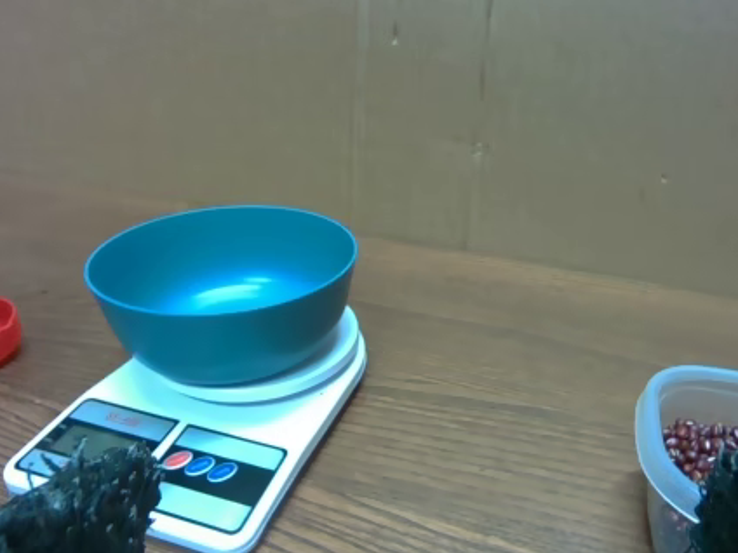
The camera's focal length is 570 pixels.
is the robot hand on the right or left of the scale at pixel (x=176, y=458) in this shot? Right.
Does the tub at pixel (x=700, y=413) fall inside a 5 inches radius around the gripper's fingertips? Write 1 for yes and 0 for no. 0
With a forward move of 20 inches, do the fingertips end up short of where they'd be level with the scale at pixel (x=176, y=458)? Write 1 for yes and 0 for no. 0
